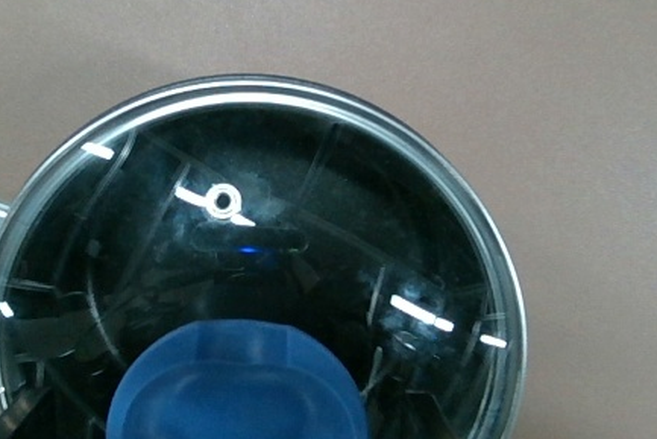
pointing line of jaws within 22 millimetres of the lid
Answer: nope
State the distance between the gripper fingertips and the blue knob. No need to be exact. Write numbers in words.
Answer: thirty-three millimetres
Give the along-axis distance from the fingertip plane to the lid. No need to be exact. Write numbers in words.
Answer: nine millimetres
